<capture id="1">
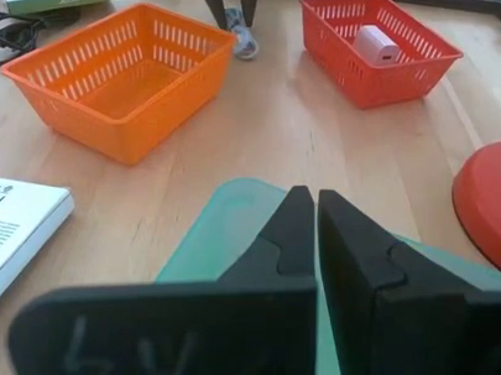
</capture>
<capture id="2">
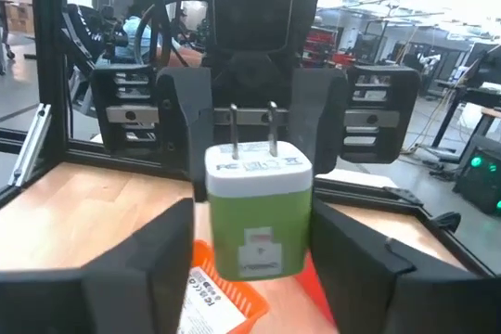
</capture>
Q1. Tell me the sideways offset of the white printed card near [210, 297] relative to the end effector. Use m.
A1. Laterally, the white printed card near [210, 297] lies away from the gripper tips by 0.03 m to the left.

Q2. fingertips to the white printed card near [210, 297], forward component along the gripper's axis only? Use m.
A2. Along the tool axis, the white printed card near [210, 297] sits beyond the tool tip by 0.14 m.

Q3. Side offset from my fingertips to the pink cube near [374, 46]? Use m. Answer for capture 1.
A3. To be in line with the pink cube near [374, 46], the fingertips should slide 0.08 m to the right.

